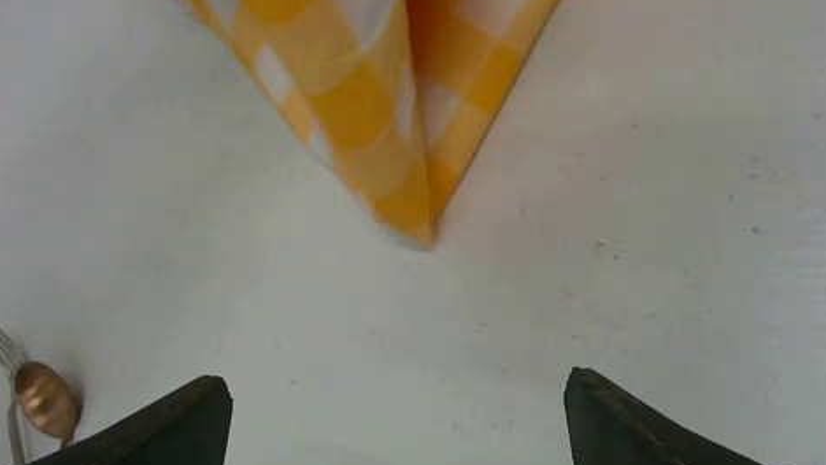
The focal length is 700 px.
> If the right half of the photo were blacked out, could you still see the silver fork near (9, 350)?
Yes.
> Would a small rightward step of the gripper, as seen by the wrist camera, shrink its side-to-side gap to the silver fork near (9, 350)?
No.
